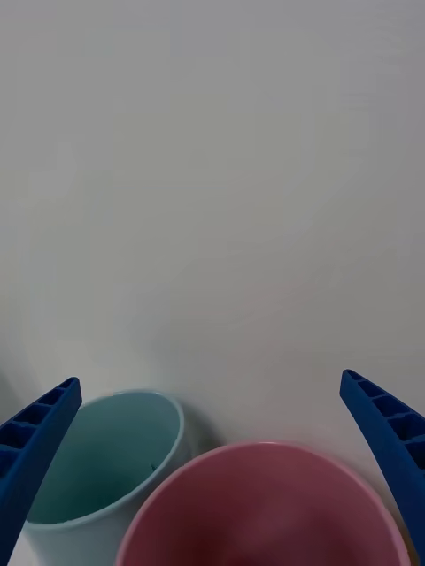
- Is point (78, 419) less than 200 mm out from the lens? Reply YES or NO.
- NO
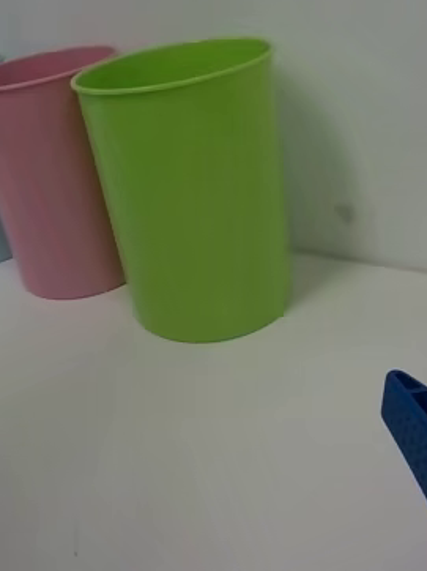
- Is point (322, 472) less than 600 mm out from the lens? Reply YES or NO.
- YES
